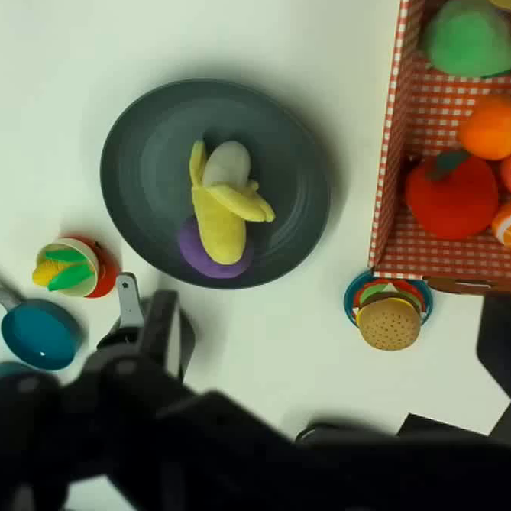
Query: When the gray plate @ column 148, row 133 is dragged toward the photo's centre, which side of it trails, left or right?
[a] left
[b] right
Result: a
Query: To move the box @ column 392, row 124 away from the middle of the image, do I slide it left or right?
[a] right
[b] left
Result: a
